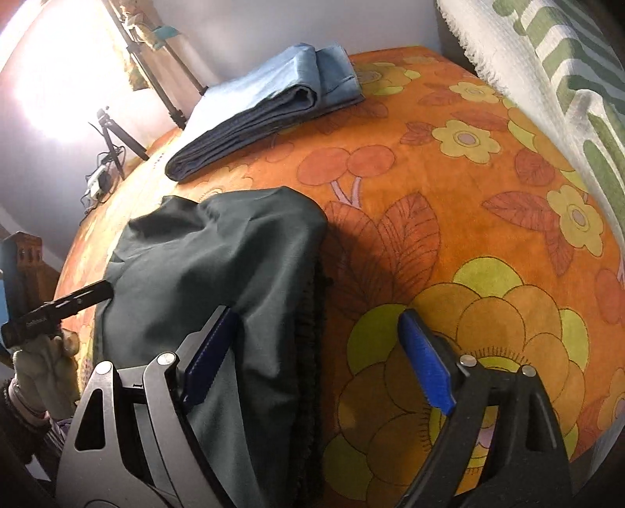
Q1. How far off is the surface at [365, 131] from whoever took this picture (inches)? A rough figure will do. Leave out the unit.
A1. 8

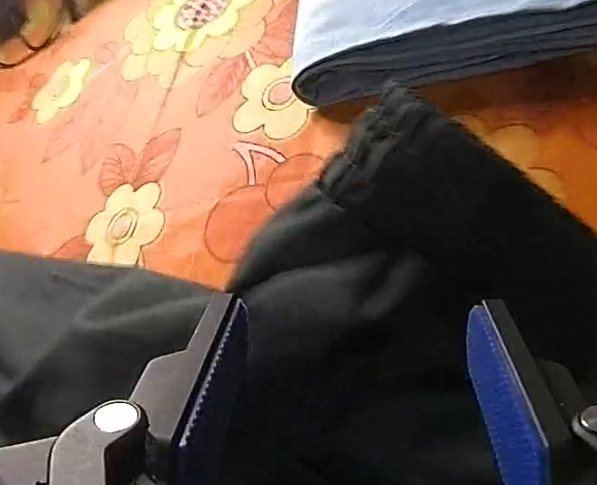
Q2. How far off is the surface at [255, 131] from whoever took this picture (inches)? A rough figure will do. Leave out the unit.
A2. 13

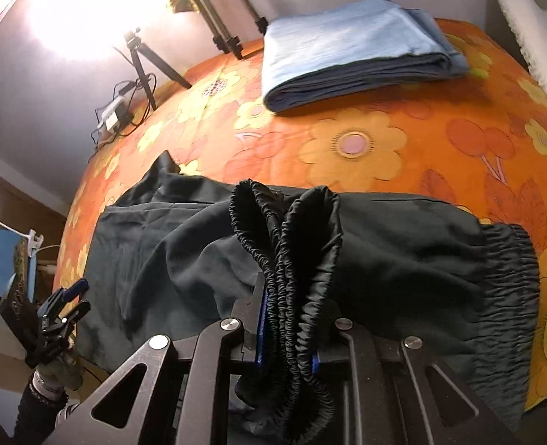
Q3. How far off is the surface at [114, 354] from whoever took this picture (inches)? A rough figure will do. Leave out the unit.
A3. 8

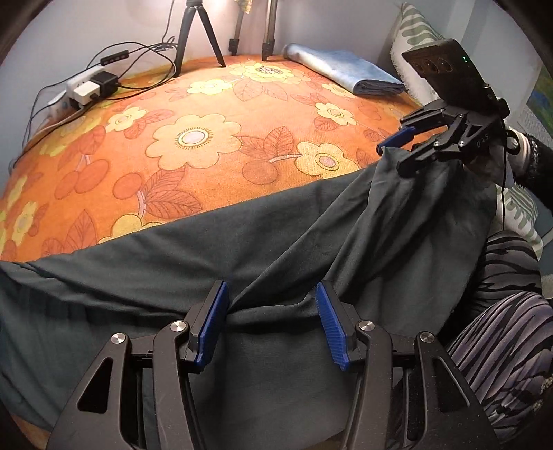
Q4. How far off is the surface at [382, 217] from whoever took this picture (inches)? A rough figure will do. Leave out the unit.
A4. 6

